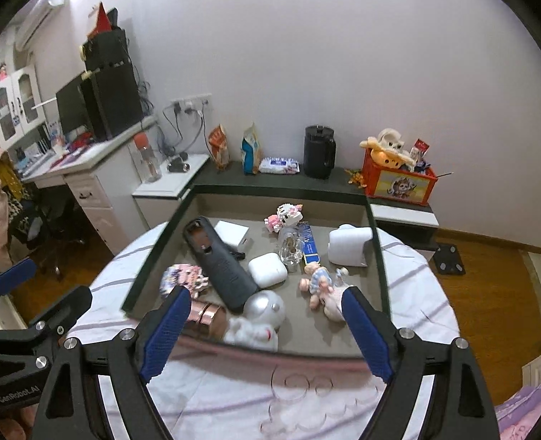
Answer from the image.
Of the rose-gold cylinder seen at x=206, y=317 and the long black case seen at x=219, y=265, the more remote from the camera is the long black case.
The z-distance from the camera to the white earbud case seen at x=267, y=268 is 26.9 centimetres.
Measured from the camera, the small doll seen at x=317, y=281 is 24.1 centimetres away.
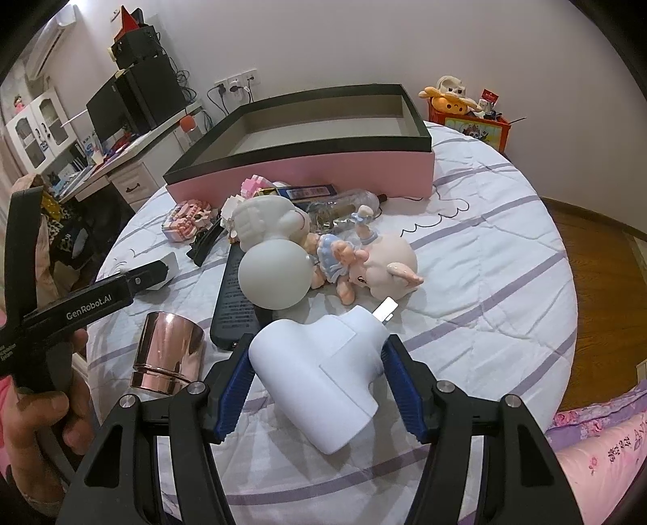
Of the white globe lamp seen at x=275, y=274 and the surface at x=199, y=157, the more remote from the camera is the surface at x=199, y=157.
The z-distance from the camera to the pig doll seen at x=363, y=262 is 13.8 centimetres.
Measured from the camera, the copper-coloured cup seen at x=168, y=355 is 12.4 centimetres away.
